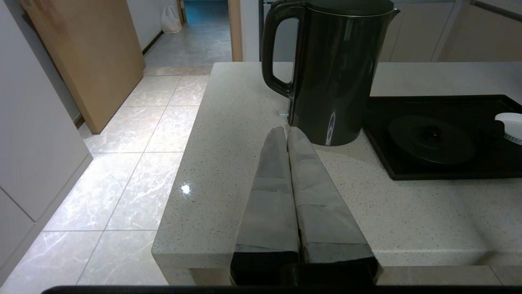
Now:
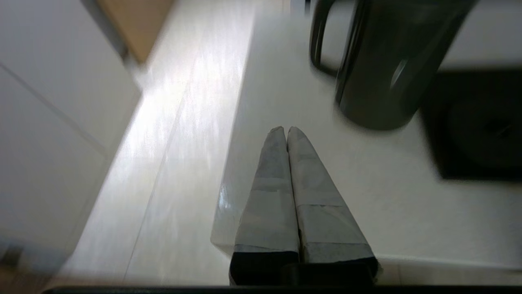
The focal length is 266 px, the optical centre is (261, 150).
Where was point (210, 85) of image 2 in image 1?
[167, 151]
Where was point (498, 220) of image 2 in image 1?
[450, 211]
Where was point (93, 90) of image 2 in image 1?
[35, 148]
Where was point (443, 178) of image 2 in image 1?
[393, 179]
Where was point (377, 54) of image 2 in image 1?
[319, 60]
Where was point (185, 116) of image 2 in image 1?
[138, 180]
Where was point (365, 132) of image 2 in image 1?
[317, 146]
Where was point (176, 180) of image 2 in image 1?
[119, 249]
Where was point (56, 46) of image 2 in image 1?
[0, 99]
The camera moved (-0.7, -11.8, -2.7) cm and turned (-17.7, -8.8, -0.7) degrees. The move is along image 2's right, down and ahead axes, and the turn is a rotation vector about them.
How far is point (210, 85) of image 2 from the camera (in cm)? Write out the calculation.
In image 1: (167, 151)
Lens distortion: small
With the camera's turn undone = (167, 151) rotated by (17.7, 8.8, 0.7) degrees = (208, 67)
Shift in y = 67 - 85 = -18 px
Pixels from centre = 67 - 150 = -83 px
Depth = (focal length × move down - pixels from centre × move ahead) / shift = (266 × (-11.8) - (-83) × (-2.7)) / (-18) = (-3138.8 - 224.1) / (-18) = -3362.9 / (-18) = 186.8 cm
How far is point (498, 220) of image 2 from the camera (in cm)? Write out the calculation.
In image 1: (450, 211)
Lens distortion: small
With the camera's turn undone = (450, 211) rotated by (17.7, 8.8, 0.7) degrees = (513, 133)
Shift in y = 133 - 220 = -87 px
Pixels from centre = 133 - 150 = -17 px
Depth = (focal length × move down - pixels from centre × move ahead) / shift = (266 × (-11.8) - (-17) × (-2.7)) / (-87) = (-3138.8 - 45.9) / (-87) = -3184.7 / (-87) = 36.6 cm
